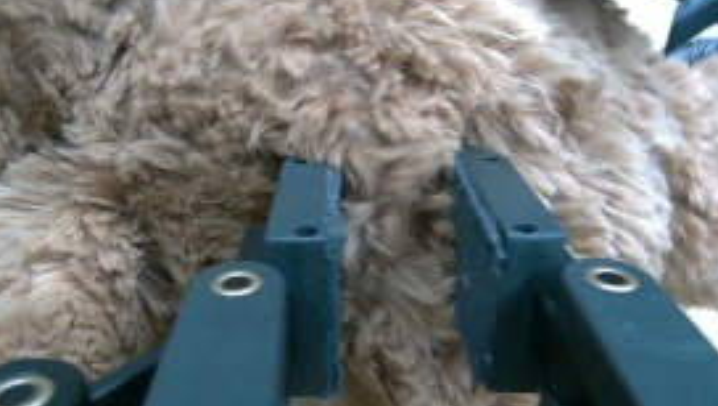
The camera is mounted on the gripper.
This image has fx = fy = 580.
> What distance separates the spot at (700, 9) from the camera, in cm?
~28.0 centimetres
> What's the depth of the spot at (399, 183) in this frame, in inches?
~4.3 inches
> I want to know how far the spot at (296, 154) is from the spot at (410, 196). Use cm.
~2.3 centimetres
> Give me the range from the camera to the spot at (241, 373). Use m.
~0.061 metres
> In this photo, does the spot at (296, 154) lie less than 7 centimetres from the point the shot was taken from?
nope
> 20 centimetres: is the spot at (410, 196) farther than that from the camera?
nope
